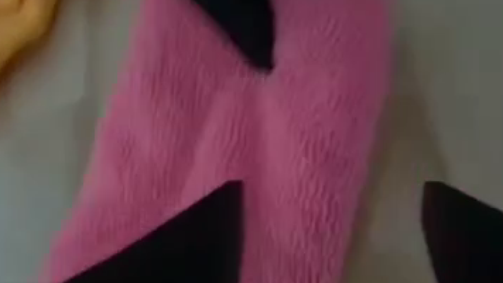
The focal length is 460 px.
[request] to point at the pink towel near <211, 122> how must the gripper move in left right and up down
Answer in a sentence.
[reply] For the TCP to aim directly at the pink towel near <211, 122>, the required in-plane correction is 42 mm left and 3 mm up.
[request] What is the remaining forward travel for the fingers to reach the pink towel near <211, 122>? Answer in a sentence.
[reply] Along the gripper's pointing direction, the pink towel near <211, 122> lies ahead of the fingertips by 54 mm.
